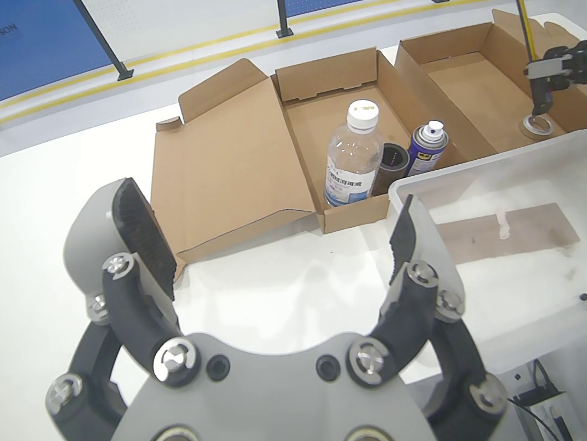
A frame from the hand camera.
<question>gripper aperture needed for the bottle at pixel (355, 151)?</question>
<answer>0.058 meters</answer>
